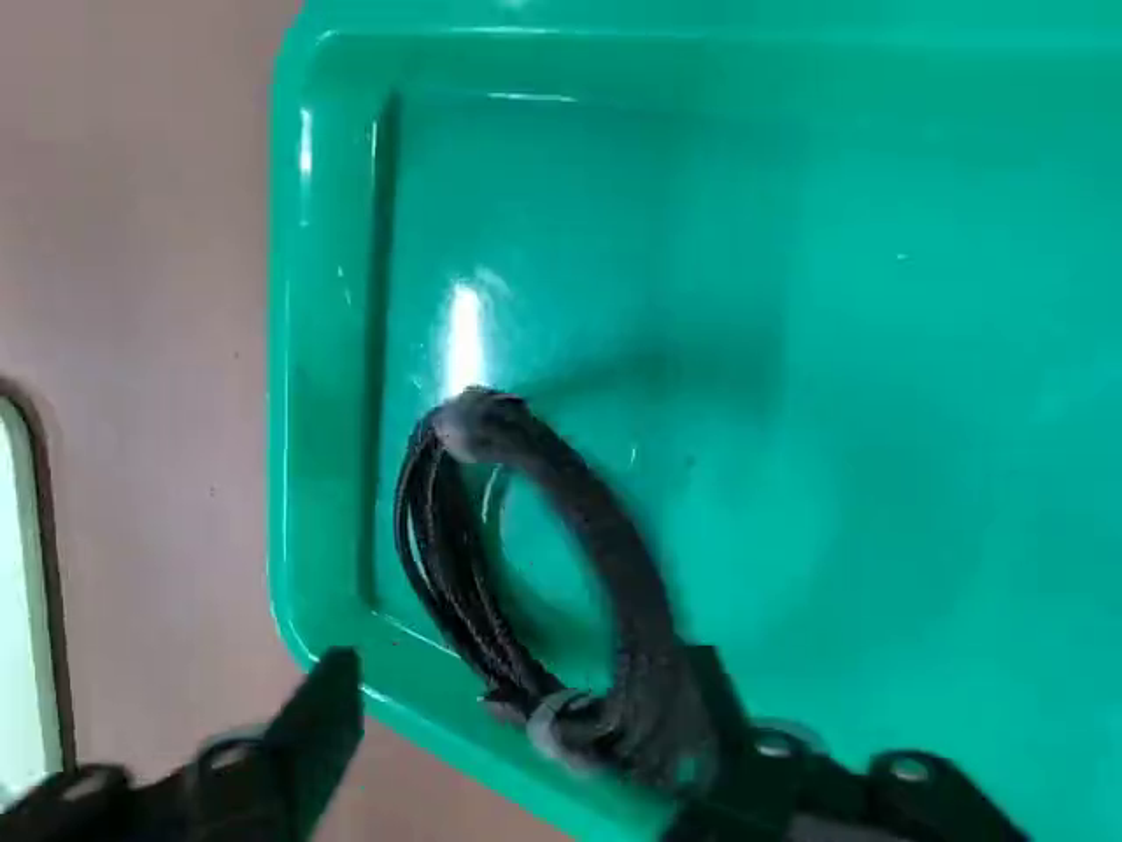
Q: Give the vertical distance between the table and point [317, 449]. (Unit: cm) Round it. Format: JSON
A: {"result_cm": 2}
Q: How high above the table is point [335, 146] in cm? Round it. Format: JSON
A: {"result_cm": 2}
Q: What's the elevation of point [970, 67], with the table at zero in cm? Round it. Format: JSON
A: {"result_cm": 2}
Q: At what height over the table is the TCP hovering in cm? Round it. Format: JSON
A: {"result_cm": 8}
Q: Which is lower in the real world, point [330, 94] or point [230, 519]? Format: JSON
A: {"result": "point [230, 519]"}
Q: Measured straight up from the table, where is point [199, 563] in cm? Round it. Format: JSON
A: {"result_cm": 0}
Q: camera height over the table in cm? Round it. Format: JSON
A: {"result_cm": 20}
